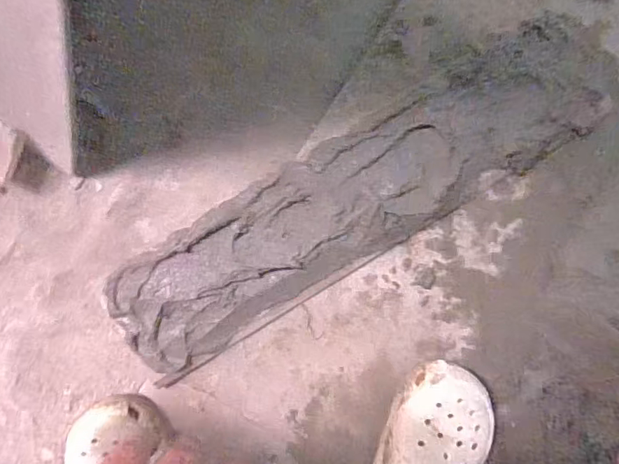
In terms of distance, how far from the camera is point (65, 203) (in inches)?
20.59

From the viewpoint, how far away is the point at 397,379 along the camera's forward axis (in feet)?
1.84

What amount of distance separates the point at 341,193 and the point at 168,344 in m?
0.24

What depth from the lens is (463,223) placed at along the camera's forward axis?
0.56 m

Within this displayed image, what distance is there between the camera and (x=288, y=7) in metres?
0.54

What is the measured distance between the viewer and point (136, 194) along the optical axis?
1.756 ft

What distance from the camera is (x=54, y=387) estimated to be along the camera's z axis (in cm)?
53.2

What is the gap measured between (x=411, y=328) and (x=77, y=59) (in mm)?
464

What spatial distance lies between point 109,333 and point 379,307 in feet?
1.00

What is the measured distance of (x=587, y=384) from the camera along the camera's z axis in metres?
0.56

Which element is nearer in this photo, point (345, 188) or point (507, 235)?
point (345, 188)

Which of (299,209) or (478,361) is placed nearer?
(299,209)

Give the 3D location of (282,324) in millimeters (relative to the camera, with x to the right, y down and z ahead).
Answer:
(-31, 103, 542)

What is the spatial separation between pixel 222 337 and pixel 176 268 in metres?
0.09

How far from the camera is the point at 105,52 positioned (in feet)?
1.66

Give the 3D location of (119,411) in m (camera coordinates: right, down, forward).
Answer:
(-0.197, 0.186, 0.496)

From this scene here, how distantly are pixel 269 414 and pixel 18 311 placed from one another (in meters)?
0.30

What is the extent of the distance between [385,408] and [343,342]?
3.64 inches

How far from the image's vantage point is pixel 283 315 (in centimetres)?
53.9

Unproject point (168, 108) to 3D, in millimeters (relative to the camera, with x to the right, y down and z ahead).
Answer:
(-155, -136, 529)
